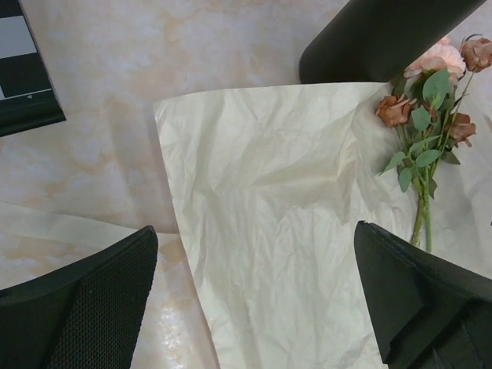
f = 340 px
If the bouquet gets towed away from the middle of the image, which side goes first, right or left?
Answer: Right
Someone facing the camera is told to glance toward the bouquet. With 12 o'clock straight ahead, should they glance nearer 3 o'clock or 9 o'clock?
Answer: 9 o'clock
